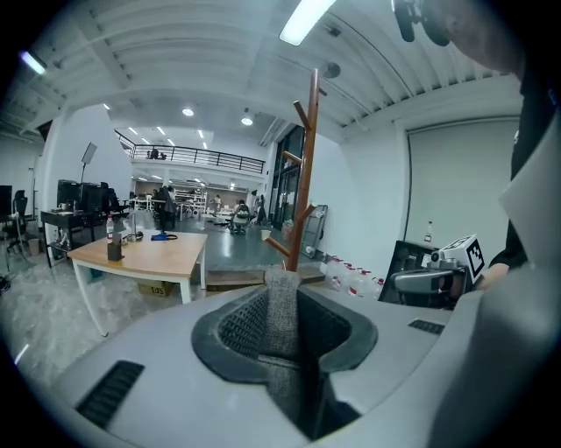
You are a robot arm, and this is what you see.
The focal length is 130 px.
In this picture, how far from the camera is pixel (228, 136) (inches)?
197.6
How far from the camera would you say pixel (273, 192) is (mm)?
5601
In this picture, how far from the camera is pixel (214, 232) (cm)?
347.4
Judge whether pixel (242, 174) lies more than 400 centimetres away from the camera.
yes
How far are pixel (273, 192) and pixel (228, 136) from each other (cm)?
326.9
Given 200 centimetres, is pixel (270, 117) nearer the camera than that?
no
